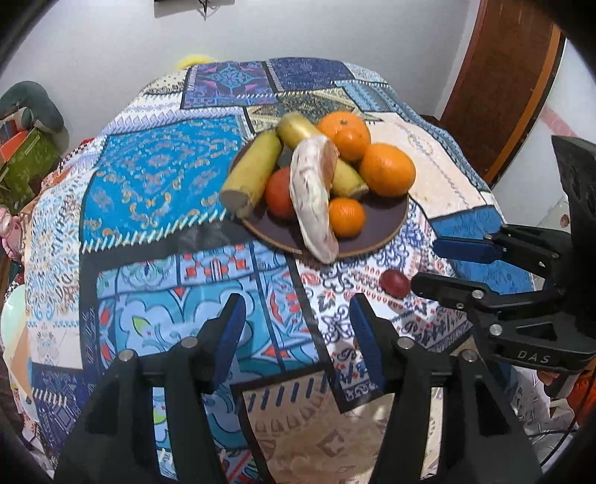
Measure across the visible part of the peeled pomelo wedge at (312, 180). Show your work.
True size ~ 9.5 cm
Edge pixels: (312, 135), (314, 257)
Apparent size = sqrt((314 - 312)**2 + (257 - 135)**2) = 122 px
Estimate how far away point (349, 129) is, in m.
0.202
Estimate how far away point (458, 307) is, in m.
0.106
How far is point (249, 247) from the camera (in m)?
0.197
